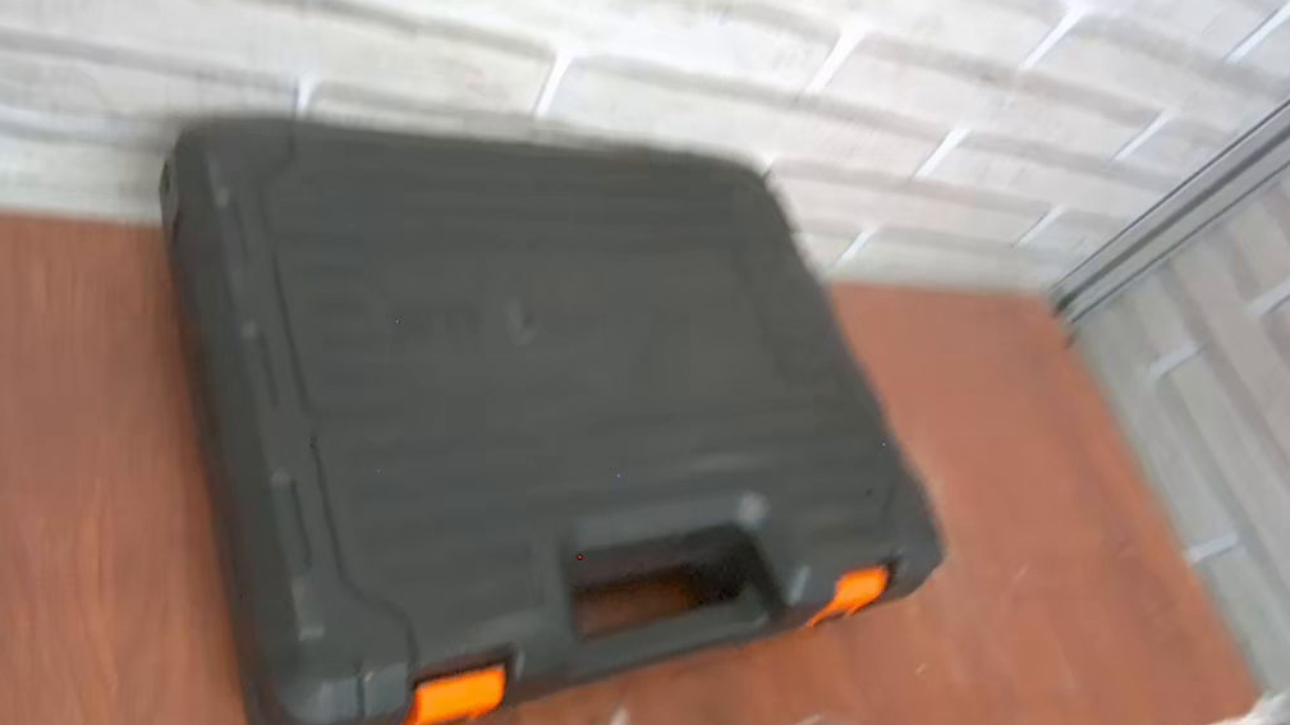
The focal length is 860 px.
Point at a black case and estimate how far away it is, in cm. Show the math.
Location: (537, 390)
Edges: (460, 139), (606, 675)
Size in the image = √((606 - 460)² + (675 - 139)²) = 556 px
Physical size ≈ 27.4 cm
Distance from the camera = focal length × physical size / size in the image = 860 × 27.4 / 556 = 42.4 cm
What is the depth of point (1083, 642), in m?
0.603
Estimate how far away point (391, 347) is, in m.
0.389
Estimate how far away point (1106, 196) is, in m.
0.717
